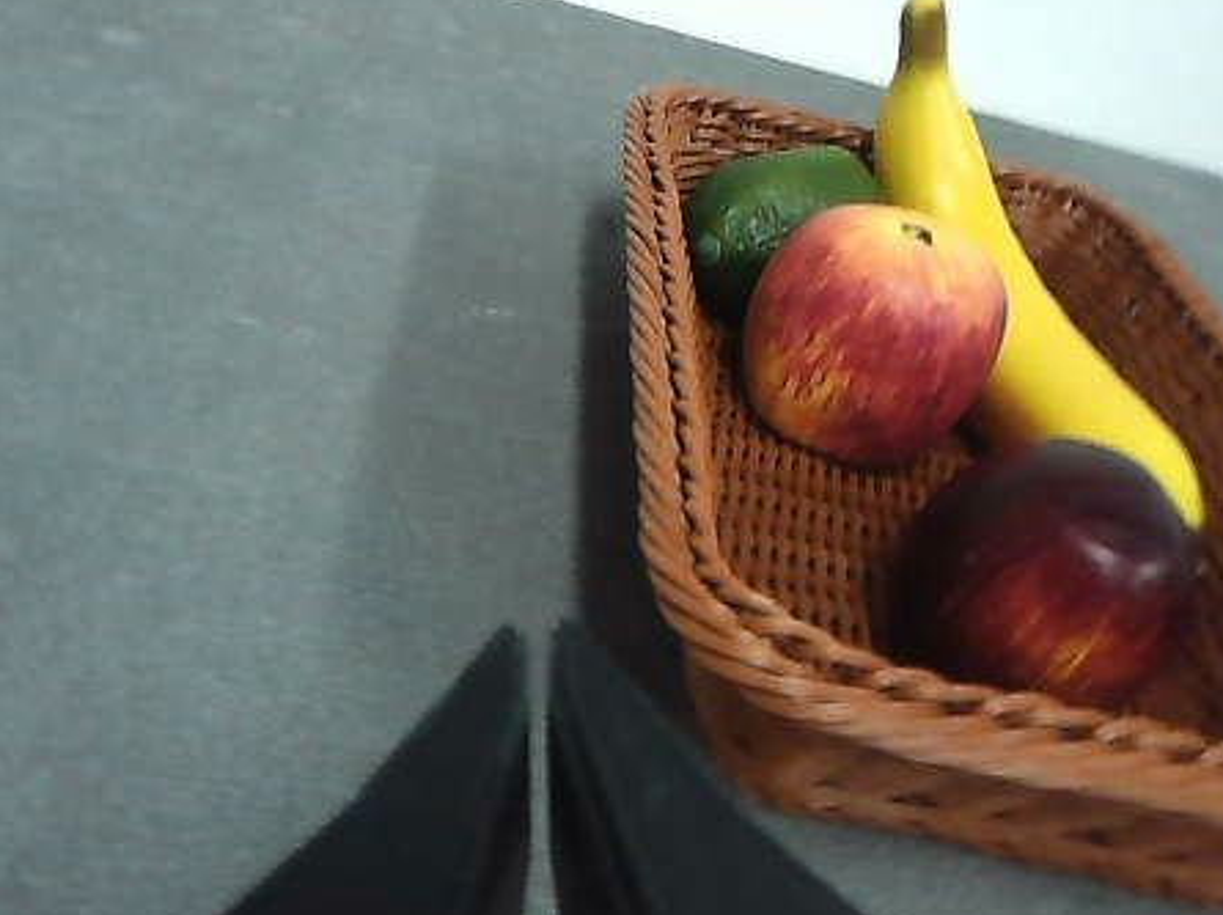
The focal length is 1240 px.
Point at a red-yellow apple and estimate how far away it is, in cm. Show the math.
Position in the image: (878, 317)
Endpoints: (826, 453), (916, 214)
Size in pixels = √((916 - 826)² + (453 - 214)²) = 255 px
True size ≈ 7.1 cm
Distance from the camera = focal length × true size / size in pixels = 1240 × 7.1 / 255 = 34.5 cm
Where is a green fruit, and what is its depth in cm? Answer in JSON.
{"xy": [754, 196], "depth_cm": 39.3}
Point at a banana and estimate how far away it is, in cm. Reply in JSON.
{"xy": [1053, 386], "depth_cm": 36.0}
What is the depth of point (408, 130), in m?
0.50
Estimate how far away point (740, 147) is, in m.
0.45
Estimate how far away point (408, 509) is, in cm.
31.2
